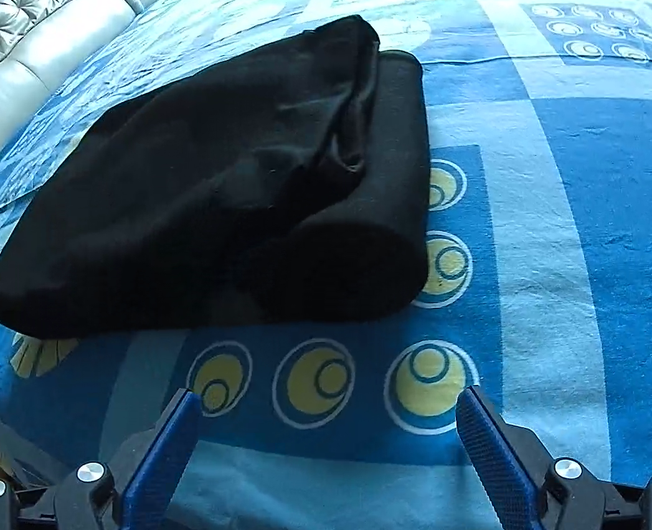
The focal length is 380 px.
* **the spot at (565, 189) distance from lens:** 15.2 centimetres
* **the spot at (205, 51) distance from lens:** 44.4 centimetres
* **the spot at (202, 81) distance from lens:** 21.2 centimetres
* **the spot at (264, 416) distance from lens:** 13.7 centimetres
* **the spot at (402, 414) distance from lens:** 12.3 centimetres
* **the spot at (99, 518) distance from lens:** 5.3 centimetres
